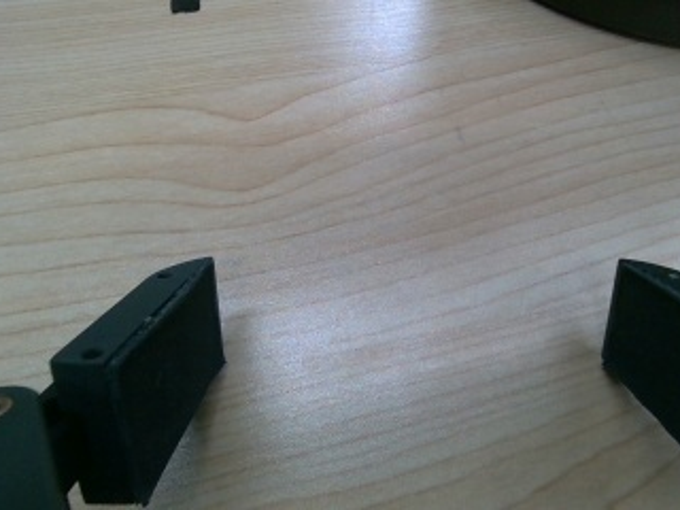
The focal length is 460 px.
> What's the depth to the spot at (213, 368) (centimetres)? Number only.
9.6
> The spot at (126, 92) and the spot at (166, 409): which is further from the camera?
spot at (126, 92)
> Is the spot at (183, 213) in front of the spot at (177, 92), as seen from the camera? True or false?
true
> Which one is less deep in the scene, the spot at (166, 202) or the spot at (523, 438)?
spot at (523, 438)
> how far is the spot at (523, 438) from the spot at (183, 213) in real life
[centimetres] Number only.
9.6
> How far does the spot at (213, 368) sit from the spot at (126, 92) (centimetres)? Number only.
9.6
